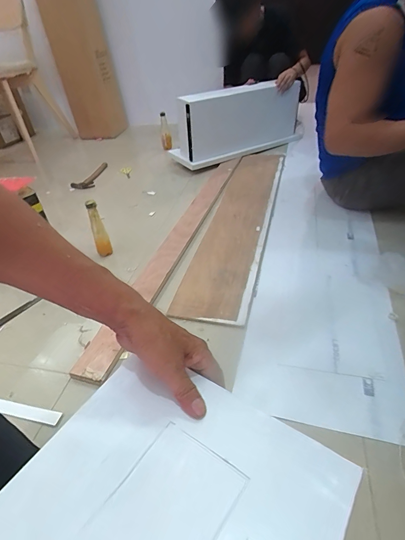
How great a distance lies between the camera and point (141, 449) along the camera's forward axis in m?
0.31

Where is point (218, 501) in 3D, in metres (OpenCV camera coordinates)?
(0.013, 0.196, 0.270)

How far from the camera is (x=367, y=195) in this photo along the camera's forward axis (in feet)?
3.55

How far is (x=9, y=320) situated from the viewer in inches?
34.08

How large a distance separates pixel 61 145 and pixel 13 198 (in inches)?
88.44

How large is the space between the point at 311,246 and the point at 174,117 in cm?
103.5

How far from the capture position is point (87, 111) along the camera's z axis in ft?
6.58

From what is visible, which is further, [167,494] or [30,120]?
[30,120]

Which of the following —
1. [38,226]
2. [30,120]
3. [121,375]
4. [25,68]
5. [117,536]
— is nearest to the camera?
[117,536]

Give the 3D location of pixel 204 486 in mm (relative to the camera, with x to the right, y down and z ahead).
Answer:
(1, 189, 279)

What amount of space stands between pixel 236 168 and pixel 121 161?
33.59 inches

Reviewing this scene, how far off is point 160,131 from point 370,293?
151.3cm

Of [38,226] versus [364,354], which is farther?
[364,354]

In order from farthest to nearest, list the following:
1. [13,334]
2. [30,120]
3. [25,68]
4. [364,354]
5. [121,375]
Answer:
[30,120] → [25,68] → [13,334] → [364,354] → [121,375]

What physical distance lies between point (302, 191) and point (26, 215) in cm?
117.4

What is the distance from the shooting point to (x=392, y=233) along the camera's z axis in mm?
1060

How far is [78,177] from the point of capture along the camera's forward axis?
2.25 m

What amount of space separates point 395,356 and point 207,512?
559 millimetres

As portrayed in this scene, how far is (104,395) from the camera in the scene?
0.35 metres

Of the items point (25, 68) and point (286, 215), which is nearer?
point (286, 215)

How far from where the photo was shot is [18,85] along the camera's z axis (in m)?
1.99

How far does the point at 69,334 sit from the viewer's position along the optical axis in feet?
2.87

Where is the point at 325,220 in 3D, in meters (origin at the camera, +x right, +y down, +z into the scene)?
(0.415, -0.166, 1.073)
